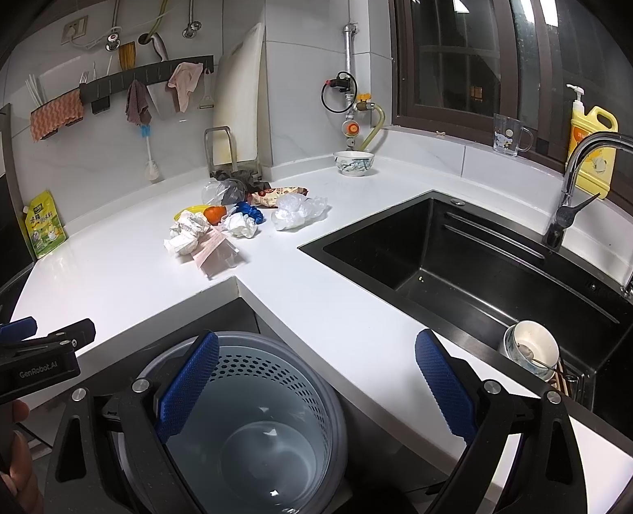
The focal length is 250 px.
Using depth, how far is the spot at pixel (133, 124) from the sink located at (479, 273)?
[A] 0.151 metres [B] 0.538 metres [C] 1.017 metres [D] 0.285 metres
[C] 1.017 metres
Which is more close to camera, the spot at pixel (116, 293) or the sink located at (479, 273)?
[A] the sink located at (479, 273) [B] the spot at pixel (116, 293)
[B] the spot at pixel (116, 293)
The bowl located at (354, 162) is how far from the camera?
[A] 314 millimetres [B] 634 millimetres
[B] 634 millimetres
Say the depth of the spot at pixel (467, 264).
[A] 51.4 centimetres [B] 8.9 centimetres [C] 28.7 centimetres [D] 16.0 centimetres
[A] 51.4 centimetres
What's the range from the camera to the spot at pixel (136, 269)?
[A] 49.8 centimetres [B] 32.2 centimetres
[B] 32.2 centimetres
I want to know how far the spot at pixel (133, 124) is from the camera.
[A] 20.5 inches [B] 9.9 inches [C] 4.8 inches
[A] 20.5 inches
